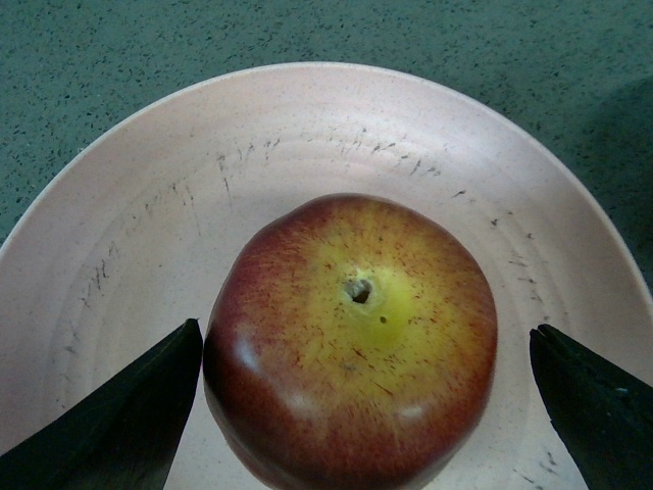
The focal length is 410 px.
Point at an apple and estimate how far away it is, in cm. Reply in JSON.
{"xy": [350, 344], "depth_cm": 8.1}
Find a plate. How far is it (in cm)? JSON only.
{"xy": [126, 247], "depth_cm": 16.6}
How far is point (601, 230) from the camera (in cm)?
14.2
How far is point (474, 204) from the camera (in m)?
0.169
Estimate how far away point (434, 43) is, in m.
0.214
